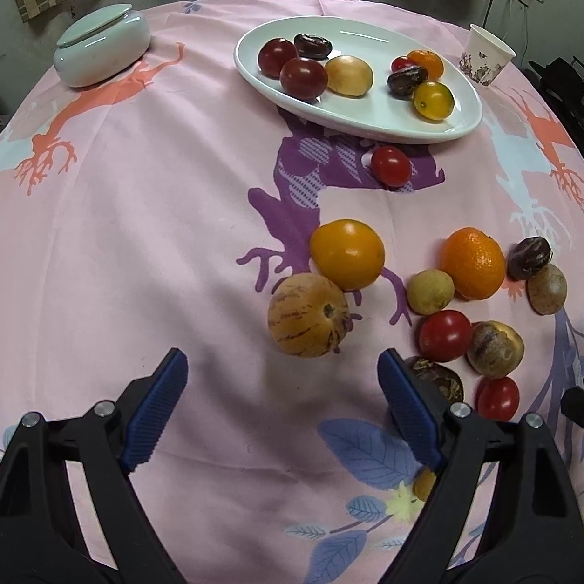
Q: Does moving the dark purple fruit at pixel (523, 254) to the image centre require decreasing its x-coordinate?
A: yes
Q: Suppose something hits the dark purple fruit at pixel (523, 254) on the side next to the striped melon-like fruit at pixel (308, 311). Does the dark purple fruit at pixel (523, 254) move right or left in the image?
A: right
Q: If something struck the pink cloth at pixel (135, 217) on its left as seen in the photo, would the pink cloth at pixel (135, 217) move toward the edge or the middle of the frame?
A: the middle
